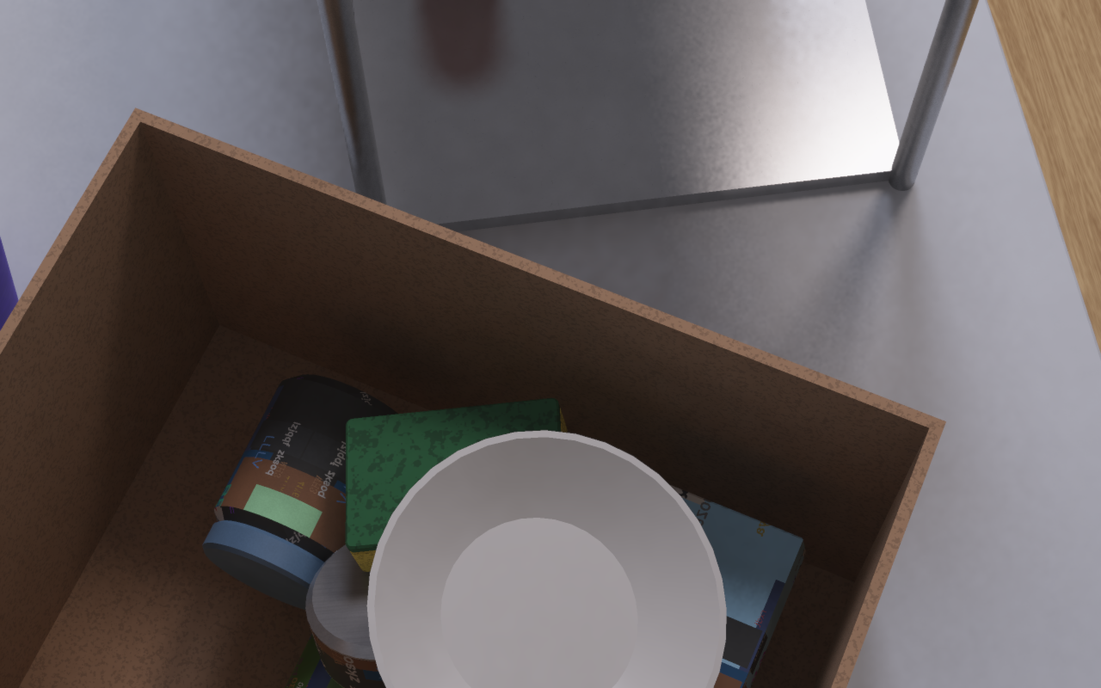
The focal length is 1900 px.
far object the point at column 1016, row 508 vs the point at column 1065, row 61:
point at column 1065, row 61
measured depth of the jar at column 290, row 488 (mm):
890
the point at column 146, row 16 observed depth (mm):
1130
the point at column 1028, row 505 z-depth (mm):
1003
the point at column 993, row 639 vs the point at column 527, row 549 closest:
point at column 527, row 549
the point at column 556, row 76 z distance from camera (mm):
1098
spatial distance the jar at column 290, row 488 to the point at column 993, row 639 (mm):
368
